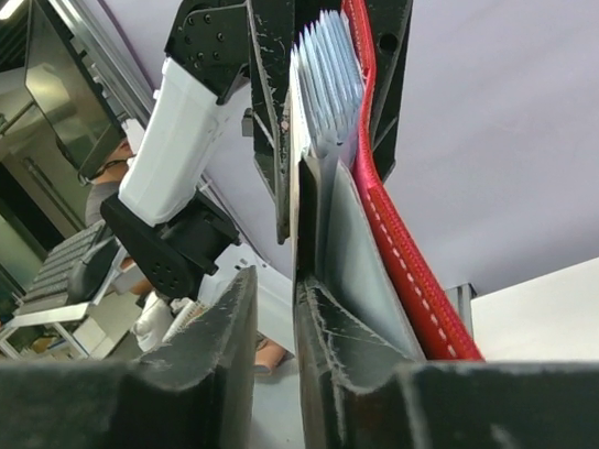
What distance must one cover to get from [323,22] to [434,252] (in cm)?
65.0

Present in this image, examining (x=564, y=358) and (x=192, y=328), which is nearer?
(x=192, y=328)

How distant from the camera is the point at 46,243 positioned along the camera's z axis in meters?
4.87

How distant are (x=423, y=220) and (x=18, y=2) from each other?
3949mm

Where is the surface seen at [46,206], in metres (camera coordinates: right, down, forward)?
(-2.631, -0.189, 4.831)

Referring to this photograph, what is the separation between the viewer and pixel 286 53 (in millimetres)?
190

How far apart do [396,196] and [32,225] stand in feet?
16.55

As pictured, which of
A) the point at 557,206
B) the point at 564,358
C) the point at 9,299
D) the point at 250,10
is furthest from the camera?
the point at 9,299

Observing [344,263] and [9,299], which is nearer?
[344,263]

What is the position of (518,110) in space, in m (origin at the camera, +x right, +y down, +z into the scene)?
(0.284, -0.148, 0.627)

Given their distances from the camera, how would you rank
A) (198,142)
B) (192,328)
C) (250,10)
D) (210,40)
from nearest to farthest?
(192,328)
(250,10)
(210,40)
(198,142)

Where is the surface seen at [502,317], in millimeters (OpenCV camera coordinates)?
(275, 126, 654)

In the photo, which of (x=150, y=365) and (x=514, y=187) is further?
(x=514, y=187)

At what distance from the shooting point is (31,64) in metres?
0.71

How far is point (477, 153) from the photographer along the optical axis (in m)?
0.67

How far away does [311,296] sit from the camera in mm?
118

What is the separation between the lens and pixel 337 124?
0.12m

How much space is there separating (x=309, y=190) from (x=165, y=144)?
0.30 metres

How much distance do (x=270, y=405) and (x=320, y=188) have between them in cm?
74.4

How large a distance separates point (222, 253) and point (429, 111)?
0.36 metres

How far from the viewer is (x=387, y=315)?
0.10 m

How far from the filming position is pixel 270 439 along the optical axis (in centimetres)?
71.6

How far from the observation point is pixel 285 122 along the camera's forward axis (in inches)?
7.20
